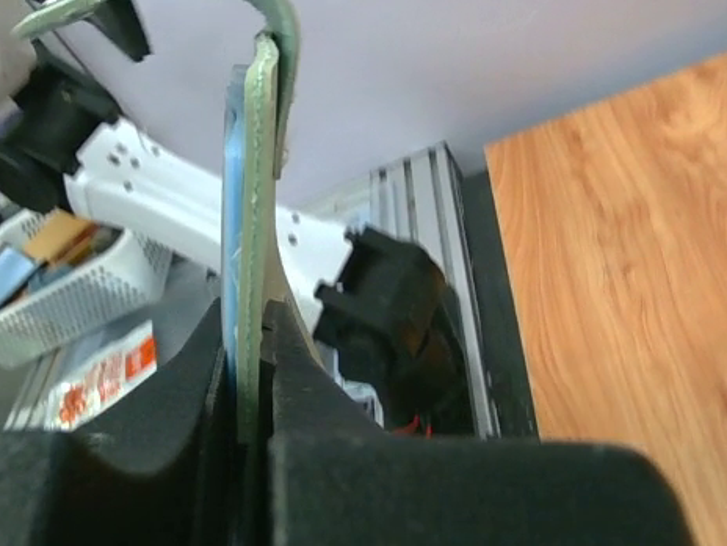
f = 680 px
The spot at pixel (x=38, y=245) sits 85.1 centimetres from the camera.
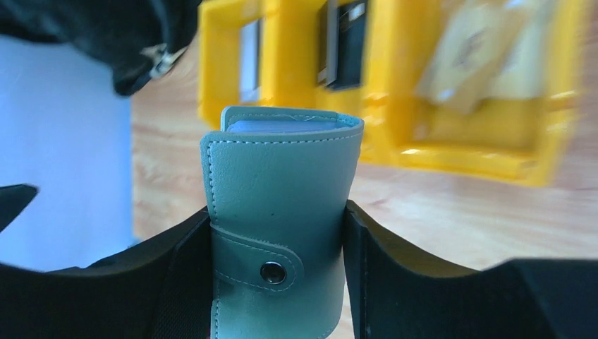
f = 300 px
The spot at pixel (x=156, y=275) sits 7.2 centimetres from the camera.
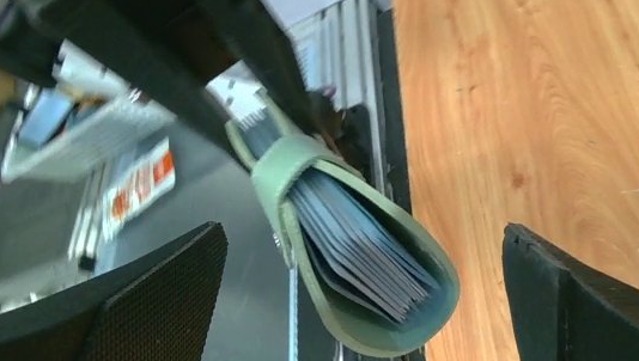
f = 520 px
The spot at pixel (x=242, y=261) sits 65.1 centimetres from the camera.
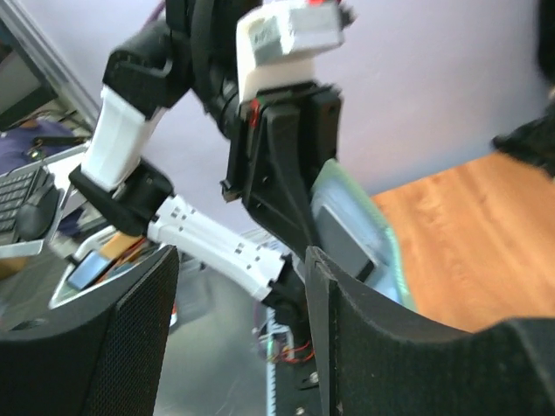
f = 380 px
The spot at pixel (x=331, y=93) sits 25.7 centimetres from the camera.
